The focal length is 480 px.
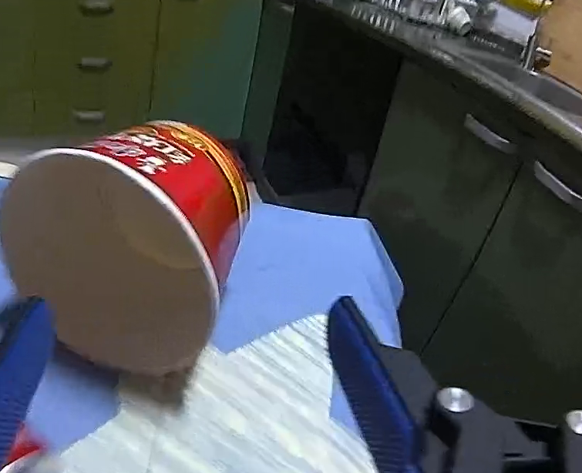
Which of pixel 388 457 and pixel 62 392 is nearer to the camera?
pixel 388 457

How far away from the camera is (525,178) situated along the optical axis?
73.8 cm

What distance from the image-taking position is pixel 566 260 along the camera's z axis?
0.669 metres

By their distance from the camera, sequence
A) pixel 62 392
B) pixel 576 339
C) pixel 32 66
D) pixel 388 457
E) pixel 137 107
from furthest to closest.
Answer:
pixel 137 107, pixel 32 66, pixel 576 339, pixel 62 392, pixel 388 457

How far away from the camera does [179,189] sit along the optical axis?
218mm

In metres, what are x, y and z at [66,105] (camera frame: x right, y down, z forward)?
(-0.842, -0.494, 1.609)

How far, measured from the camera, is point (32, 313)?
0.313 ft

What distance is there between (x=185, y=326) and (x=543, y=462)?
193 millimetres

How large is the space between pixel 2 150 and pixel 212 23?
38.65 inches

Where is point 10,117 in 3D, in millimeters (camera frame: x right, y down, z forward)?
(-1061, -448, 1545)

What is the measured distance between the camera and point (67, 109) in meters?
1.620

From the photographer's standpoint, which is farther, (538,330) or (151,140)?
(538,330)

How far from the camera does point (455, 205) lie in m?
0.903

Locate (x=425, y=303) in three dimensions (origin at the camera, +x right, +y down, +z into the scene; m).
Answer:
(0.295, 0.148, 1.002)

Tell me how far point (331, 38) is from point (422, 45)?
0.368m

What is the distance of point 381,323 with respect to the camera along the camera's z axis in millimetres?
337

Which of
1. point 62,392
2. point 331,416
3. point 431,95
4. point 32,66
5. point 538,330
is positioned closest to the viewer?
point 62,392

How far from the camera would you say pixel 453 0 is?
1.310m

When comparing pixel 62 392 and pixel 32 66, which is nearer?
pixel 62 392

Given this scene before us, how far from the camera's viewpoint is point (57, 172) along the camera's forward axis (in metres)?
0.208

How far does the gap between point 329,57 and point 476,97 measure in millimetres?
579

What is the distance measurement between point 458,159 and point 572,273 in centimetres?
33.1

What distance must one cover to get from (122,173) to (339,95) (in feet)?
3.757
